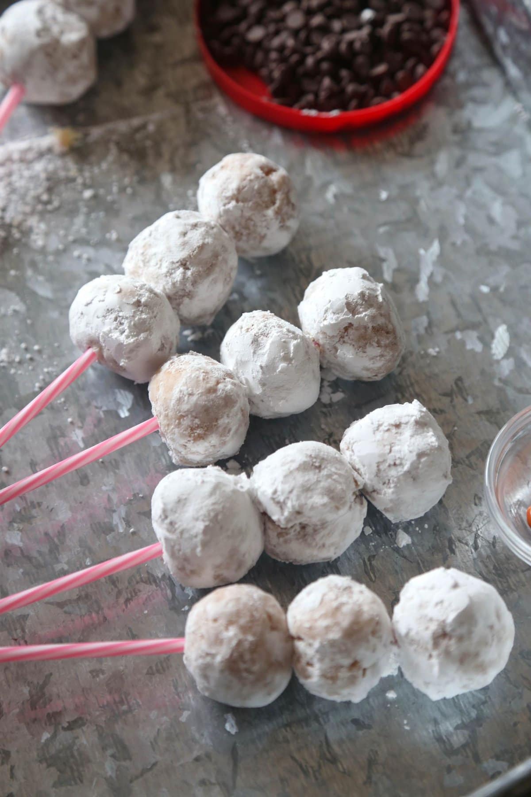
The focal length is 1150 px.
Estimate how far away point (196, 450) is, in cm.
29.9
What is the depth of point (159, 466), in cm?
31.9
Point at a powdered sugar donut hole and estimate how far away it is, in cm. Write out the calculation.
Pixel: (451, 633)
Edges: (439, 567), (464, 692)
Size in the image = √((464 − 439)² + (692 − 567)²) = 127 px
True size ≈ 3.0 cm
Distance = focal length × true size / size in the image = 1150 × 3.0 / 127 = 27.2 cm
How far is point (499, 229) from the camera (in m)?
0.360
